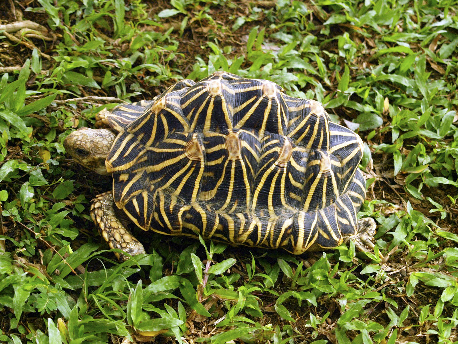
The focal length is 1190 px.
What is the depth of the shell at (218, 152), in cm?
113.0
